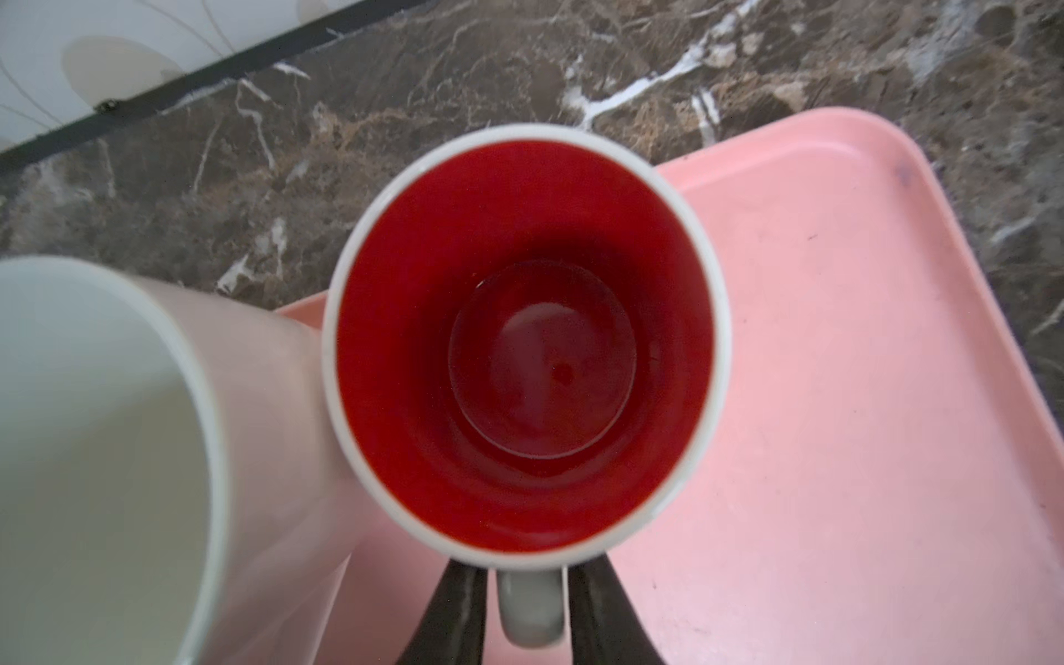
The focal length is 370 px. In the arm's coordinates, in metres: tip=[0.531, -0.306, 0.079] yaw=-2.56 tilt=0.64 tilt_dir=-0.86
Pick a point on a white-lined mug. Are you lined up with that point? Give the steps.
White-lined mug: at (87, 461)
Going straight down, the gripper lands at: (540, 489)
Offset right in the image ≈ -0.101 m
Offset up in the image ≈ 0.021 m
Image right, in the arm's axes = (cos(yaw), sin(yaw)) = (cos(-2.56), sin(-2.56)) = (-0.836, -0.549)
Image up, in the arm's axes = (-sin(yaw), cos(yaw)) = (0.549, -0.836)
Move = offset right × image right + offset up × image up = -0.101 × (-0.836, -0.549) + 0.021 × (0.549, -0.836) = (0.096, 0.038) m
New position = tip + move = (0.531, -0.306) + (0.096, 0.038) = (0.627, -0.268) m
Length of the move = √(0.096² + 0.038²) = 0.103 m
Lined up (within 0.02 m)? 0.103 ≥ 0.02, so no
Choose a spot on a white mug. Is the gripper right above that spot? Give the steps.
White mug: at (526, 339)
Going straight down, the gripper lands at: (540, 489)
Offset right in the image ≈ -0.004 m
Offset up in the image ≈ 0.055 m
Image right, in the arm's axes = (cos(yaw), sin(yaw)) = (cos(-2.56), sin(-2.56)) = (-0.836, -0.549)
Image up, in the arm's axes = (-sin(yaw), cos(yaw)) = (0.549, -0.836)
Move = offset right × image right + offset up × image up = -0.004 × (-0.836, -0.549) + 0.055 × (0.549, -0.836) = (0.034, -0.044) m
New position = tip + move = (0.531, -0.306) + (0.034, -0.044) = (0.565, -0.350) m
Length of the move = √(0.034² + (-0.044)²) = 0.056 m
Lined up (within 0.02 m)? 0.056 ≥ 0.02, so no
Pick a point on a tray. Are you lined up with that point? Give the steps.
Tray: at (834, 403)
Going straight down, the gripper lands at: (540, 489)
Offset right in the image ≈ 0.112 m
Offset up in the image ≈ 0.032 m
Image right, in the arm's axes = (cos(yaw), sin(yaw)) = (cos(-2.56), sin(-2.56)) = (-0.836, -0.549)
Image up, in the arm's axes = (-sin(yaw), cos(yaw)) = (0.549, -0.836)
Move = offset right × image right + offset up × image up = 0.112 × (-0.836, -0.549) + 0.032 × (0.549, -0.836) = (-0.076, -0.088) m
New position = tip + move = (0.531, -0.306) + (-0.076, -0.088) = (0.455, -0.394) m
Length of the move = √((-0.076)² + (-0.088)²) = 0.116 m
Lined up (within 0.02 m)? 0.116 ≥ 0.02, so no
